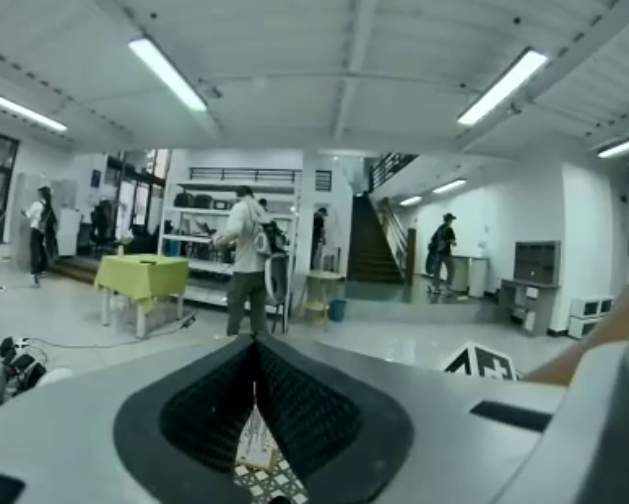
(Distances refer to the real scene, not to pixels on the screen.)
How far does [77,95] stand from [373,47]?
3734mm

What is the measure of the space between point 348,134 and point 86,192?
5373mm

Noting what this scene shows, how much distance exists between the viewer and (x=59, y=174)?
3036mm

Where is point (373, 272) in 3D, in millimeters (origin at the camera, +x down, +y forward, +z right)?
(420, 5200, 1196)

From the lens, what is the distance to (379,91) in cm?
249.9

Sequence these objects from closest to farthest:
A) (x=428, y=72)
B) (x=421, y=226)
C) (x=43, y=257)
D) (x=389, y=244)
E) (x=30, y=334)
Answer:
1. (x=30, y=334)
2. (x=428, y=72)
3. (x=43, y=257)
4. (x=389, y=244)
5. (x=421, y=226)

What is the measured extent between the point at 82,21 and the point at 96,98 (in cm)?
154.8

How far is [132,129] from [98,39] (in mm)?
2309

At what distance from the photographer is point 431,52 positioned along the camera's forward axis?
5.901 feet

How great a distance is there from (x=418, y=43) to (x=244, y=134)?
9.221 ft

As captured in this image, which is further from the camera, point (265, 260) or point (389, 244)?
point (389, 244)

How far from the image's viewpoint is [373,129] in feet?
11.334

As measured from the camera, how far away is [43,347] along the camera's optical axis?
1.210 metres

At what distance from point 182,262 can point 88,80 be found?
2614 millimetres

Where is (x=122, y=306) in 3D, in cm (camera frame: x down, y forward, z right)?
(80.4, 254.7, -240.3)

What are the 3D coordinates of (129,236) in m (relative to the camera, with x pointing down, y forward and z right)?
(-0.109, 2.052, -1.880)

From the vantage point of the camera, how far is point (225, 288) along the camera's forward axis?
3686mm

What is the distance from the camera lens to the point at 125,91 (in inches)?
81.68

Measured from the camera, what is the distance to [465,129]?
3.219 m

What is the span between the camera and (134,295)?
187.4 cm

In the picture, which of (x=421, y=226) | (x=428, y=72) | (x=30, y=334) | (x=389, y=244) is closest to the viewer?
(x=30, y=334)

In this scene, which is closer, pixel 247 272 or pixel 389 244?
pixel 247 272
